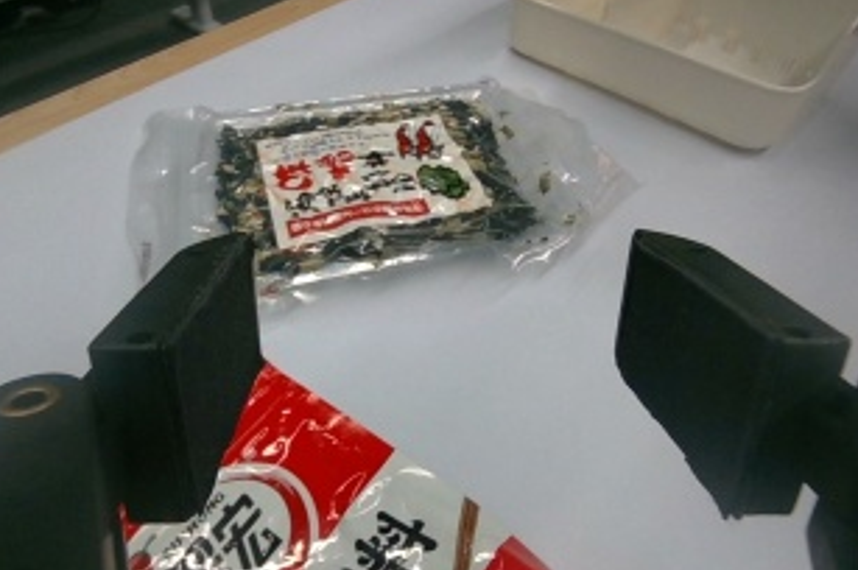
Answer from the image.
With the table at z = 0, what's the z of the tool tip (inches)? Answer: 6.3
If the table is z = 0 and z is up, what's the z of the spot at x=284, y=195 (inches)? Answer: 0.6
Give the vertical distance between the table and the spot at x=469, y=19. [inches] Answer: 0.0
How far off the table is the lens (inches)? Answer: 9.4
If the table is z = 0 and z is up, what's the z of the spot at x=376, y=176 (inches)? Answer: 0.7
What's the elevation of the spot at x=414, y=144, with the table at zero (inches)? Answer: 0.6
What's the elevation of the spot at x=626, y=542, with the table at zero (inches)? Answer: 0.0
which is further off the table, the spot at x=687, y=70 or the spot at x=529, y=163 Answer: spot at x=687, y=70
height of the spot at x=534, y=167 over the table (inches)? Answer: 0.7
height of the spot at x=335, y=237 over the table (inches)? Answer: 0.7
